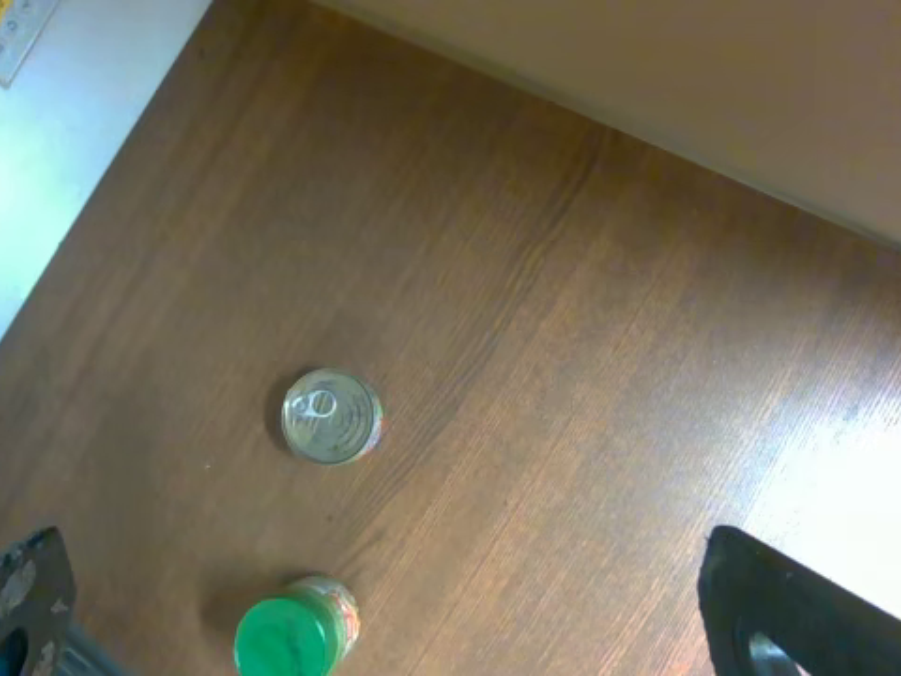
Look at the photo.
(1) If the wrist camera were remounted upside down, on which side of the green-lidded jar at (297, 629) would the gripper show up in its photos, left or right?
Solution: left
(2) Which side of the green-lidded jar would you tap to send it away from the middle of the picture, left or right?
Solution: right
